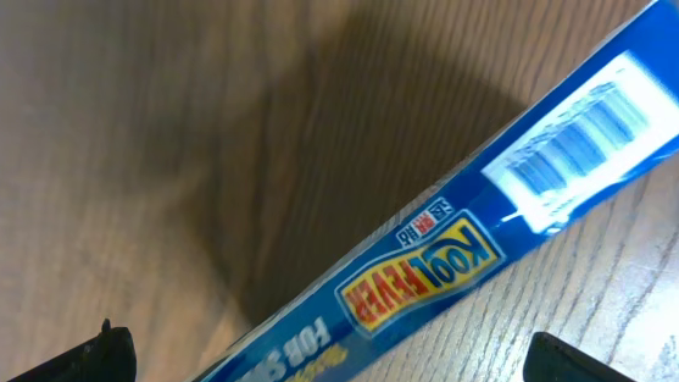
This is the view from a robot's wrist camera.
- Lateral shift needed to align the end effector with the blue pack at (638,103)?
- Right: 2.3 inches
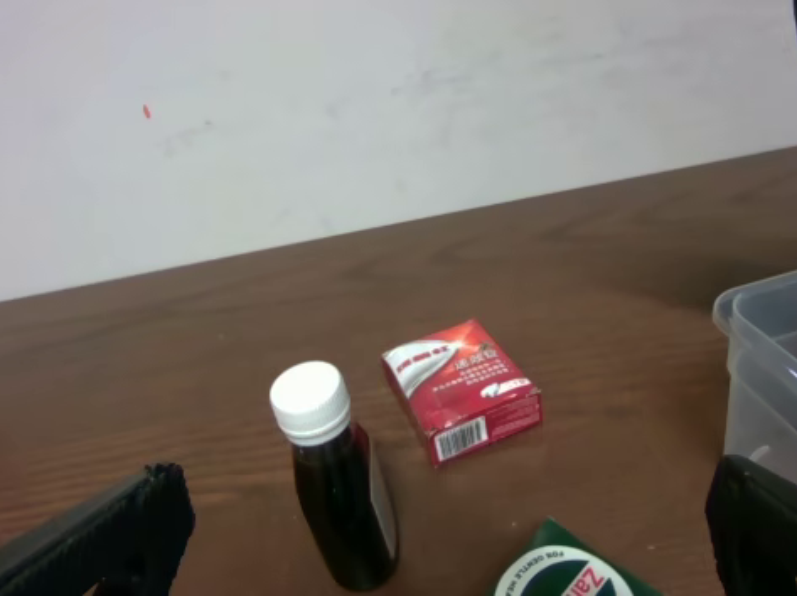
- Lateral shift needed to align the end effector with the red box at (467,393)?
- Right: 0.7 inches
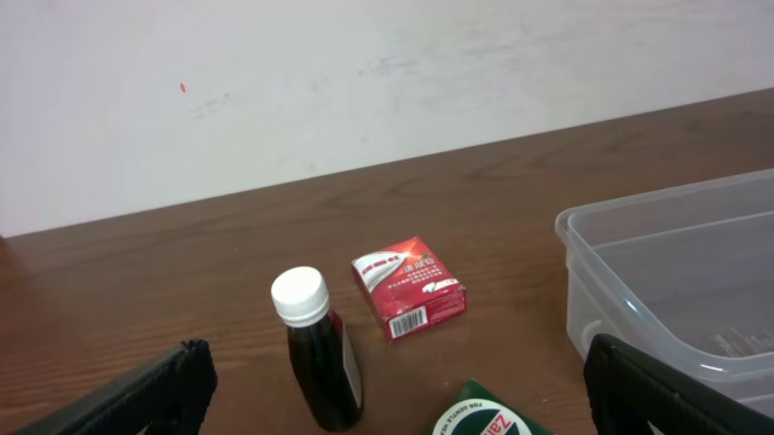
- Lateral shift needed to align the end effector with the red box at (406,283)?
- Right: 0.6 inches
